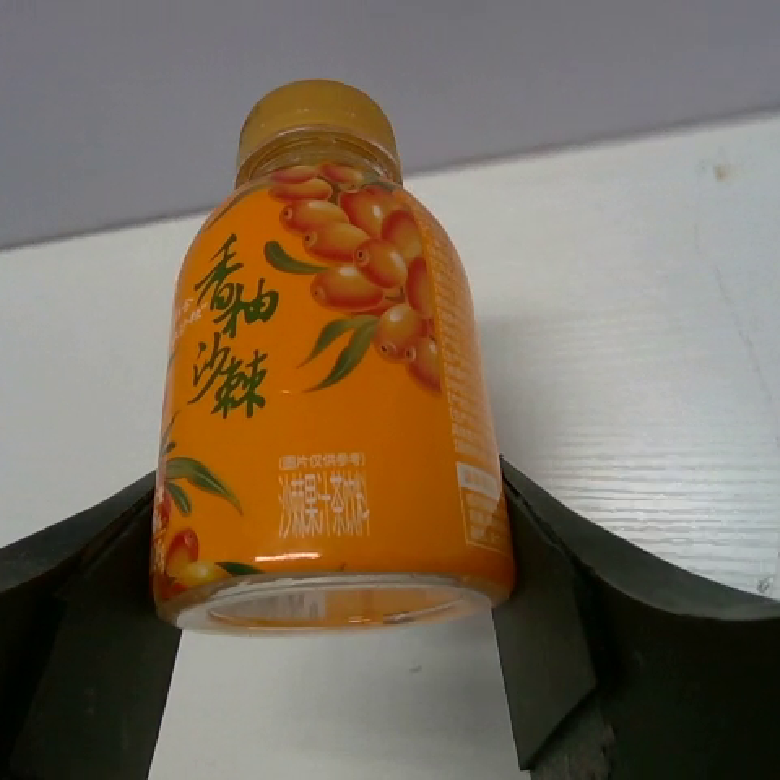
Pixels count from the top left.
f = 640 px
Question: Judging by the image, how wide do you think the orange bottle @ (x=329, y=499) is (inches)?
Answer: Side to side, the width of the orange bottle @ (x=329, y=499) is about 2.2 in.

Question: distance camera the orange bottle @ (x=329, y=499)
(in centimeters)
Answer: The camera sees the orange bottle @ (x=329, y=499) at a depth of 8.9 cm.

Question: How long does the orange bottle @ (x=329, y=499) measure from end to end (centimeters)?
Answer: The estimated length of the orange bottle @ (x=329, y=499) is 11.9 cm.

